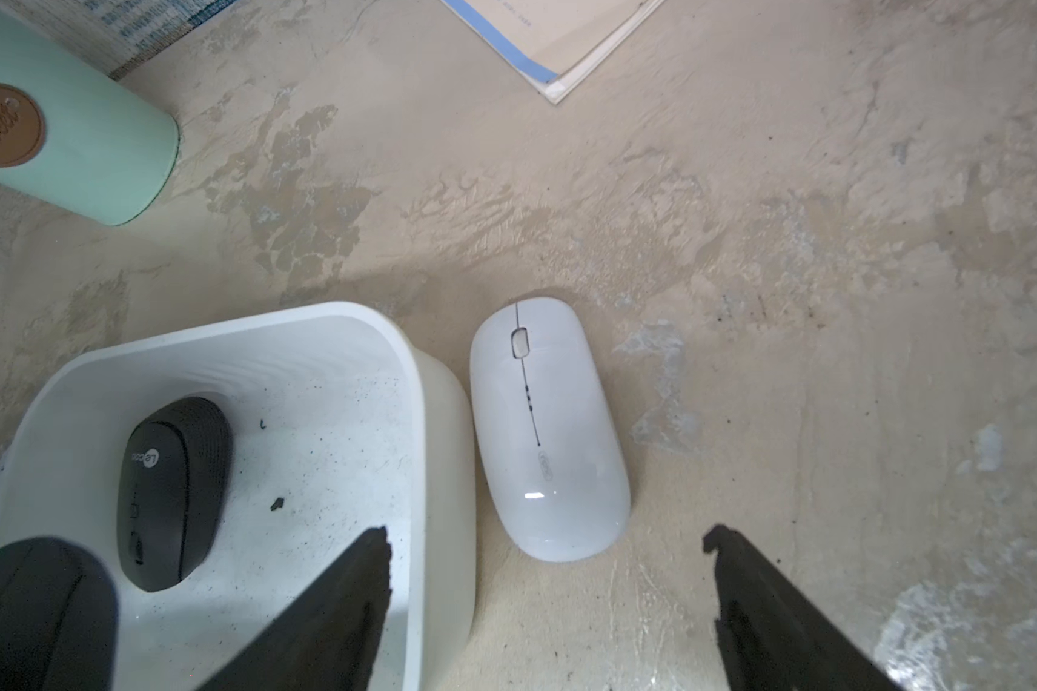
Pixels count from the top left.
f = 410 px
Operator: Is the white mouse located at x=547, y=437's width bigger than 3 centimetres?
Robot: yes
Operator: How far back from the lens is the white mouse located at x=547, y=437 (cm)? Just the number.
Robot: 16.7
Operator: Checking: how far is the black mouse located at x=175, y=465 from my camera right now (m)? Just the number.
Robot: 0.226
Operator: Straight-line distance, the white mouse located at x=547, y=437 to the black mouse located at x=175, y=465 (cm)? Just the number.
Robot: 21.7
